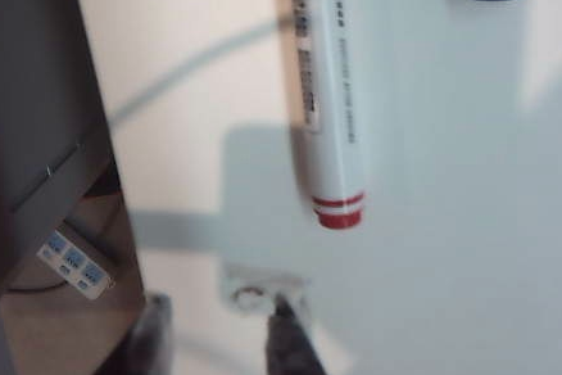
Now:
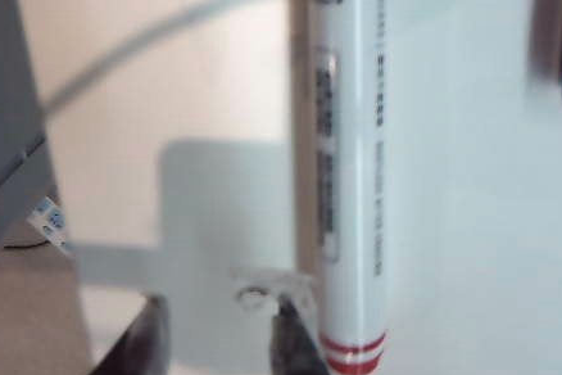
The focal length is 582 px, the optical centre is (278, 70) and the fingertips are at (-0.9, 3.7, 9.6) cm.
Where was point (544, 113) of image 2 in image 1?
[460, 16]
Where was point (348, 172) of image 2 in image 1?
[321, 62]
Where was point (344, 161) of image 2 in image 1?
[318, 53]
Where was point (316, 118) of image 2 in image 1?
[295, 25]
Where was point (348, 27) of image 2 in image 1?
out of view
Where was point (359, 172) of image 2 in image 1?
[330, 61]
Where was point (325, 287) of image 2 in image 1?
[312, 153]
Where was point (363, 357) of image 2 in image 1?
[347, 209]
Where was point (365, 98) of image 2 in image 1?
[328, 5]
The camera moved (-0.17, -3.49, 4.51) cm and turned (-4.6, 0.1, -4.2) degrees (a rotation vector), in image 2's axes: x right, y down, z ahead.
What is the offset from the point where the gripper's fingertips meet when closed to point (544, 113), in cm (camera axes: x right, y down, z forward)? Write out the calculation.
In image 1: (460, 16)
Lens distortion: small
With the camera's turn undone = (460, 16) rotated by (4.6, -0.1, 4.2) degrees = (466, -18)
Disparity in y = -18 - 113 = -131 px
Pixels from centre = -18 - 70 = -88 px
Depth = (focal length * move down - pixels from centre * move ahead) / disparity = (582 * (-3.49) - (-88) * 4.51) / (-131) = (-2031.18 - (-396.88)) / (-131) = -1634.3 / (-131) = 12.5 cm
Right of the camera = (x - centre x) * depth / focal length = (544 - 278) * 12.5 / 582 = 5.7 cm
Down from the camera = (y - centre y) * depth / focal length = (113 - 70) * 12.5 / 582 = 0.9 cm
From the fingertips = (right, down, depth) - fingertips = (5.7, 0.9, 12.5) - (-0.9, 3.7, 9.6) = (6.6, -2.8, 2.9) cm
Is that point where the fingertips would close? no
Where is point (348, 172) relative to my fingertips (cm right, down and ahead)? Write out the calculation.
In image 1: (321, 62)
Lens distortion: small
With the camera's turn undone = (321, 62) rotated by (4.6, -0.1, 4.2) degrees = (322, 18)
Disparity in y = 18 - 172 = -154 px
Pixels from centre = 18 - 70 = -52 px
Depth = (focal length * move down - pixels from centre * move ahead) / disparity = (582 * (-3.49) - (-52) * 4.51) / (-154) = (-2031.18 - (-234.52)) / (-154) = -1796.66 / (-154) = 11.7 cm
Right of the camera = (x - centre x) * depth / focal length = (348 - 278) * 11.7 / 582 = 1.4 cm
Down from the camera = (y - centre y) * depth / focal length = (172 - 70) * 11.7 / 582 = 2.1 cm
From the fingertips = (right, down, depth) - fingertips = (1.4, 2.1, 11.7) - (-0.9, 3.7, 9.6) = (2.3, -1.6, 2.1) cm
Is that point where the fingertips would close? no
